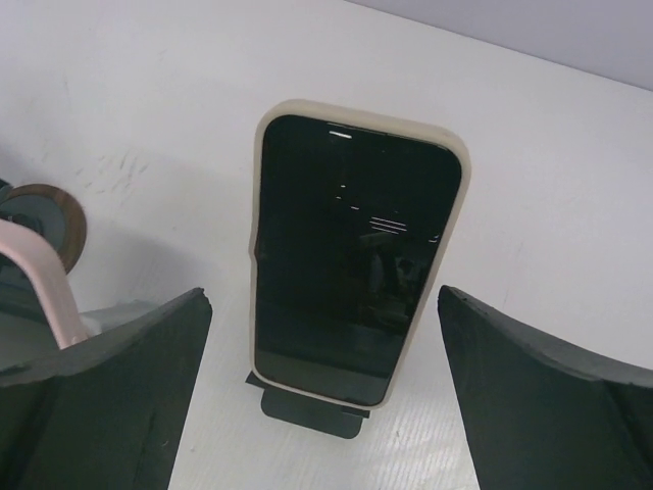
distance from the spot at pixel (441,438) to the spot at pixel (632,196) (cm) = 24
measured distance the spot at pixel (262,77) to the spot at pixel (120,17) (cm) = 16
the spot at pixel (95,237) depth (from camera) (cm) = 32
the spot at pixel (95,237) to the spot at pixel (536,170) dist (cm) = 36
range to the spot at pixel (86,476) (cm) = 8
